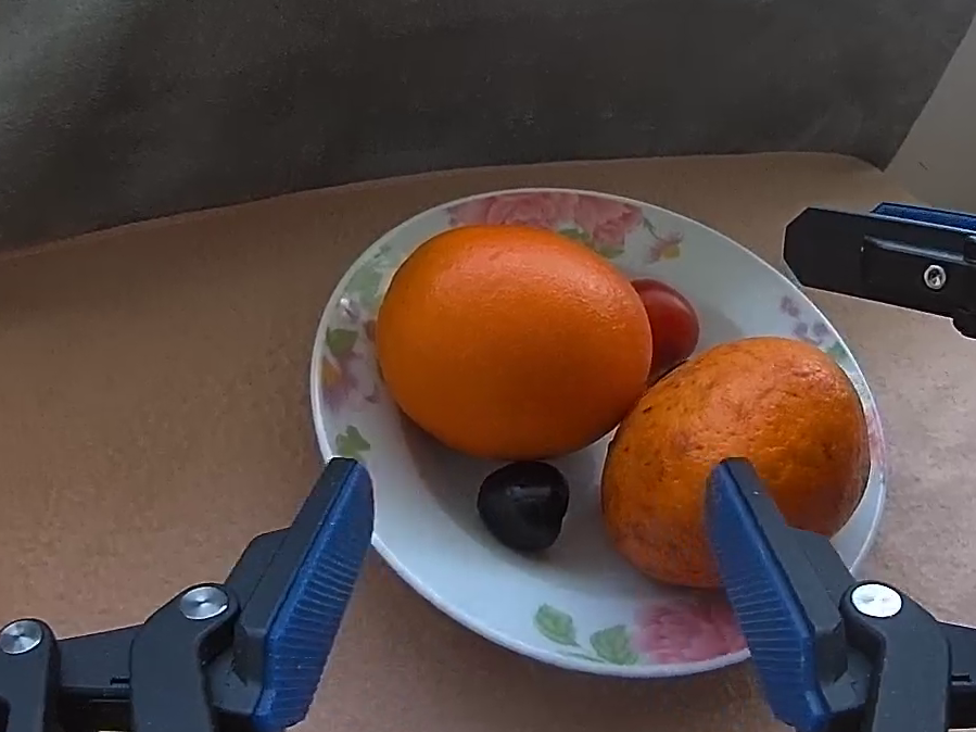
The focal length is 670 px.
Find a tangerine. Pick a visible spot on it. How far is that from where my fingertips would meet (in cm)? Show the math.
Where the fingertips would meet: pixel (539, 470), depth ≈ 13.1 cm
Tangerine: pixel (512, 342), depth ≈ 15.9 cm
Forward = object depth − fingertip depth = 15.9 − 13.1 = 2.8 cm
Right of the fingertips ≈ -0.6 cm
Down from the fingertips ≈ -2.4 cm
Total distance = √(forward² + right² + down²) = √(2.8² + (-0.6)² + (-2.4)²) = 3.7 cm
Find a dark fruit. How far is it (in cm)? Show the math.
Position in the image: (525, 499)
Edge pixels: (480, 491), (563, 516)
Span in the image = √((563 − 480)² + (516 − 491)²) = 87 px
Actual span ≈ 2.3 cm
Distance from the camera = focal length × actual span / span in the image = 670 × 2.3 / 87 = 17.7 cm
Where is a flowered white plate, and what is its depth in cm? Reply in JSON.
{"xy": [573, 607], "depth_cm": 14.9}
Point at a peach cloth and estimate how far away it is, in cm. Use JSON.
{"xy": [61, 436], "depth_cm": 16.1}
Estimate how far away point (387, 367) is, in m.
0.171
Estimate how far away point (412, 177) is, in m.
0.269
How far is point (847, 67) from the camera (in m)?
0.341
